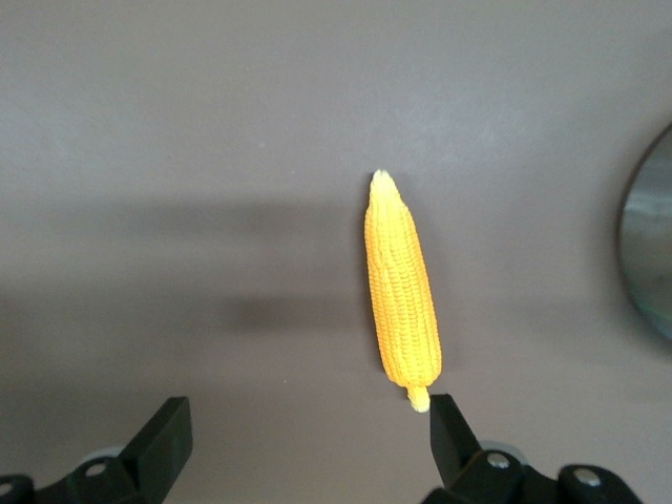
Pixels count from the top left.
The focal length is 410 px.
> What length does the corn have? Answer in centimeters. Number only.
20.8
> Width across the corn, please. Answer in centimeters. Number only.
4.8
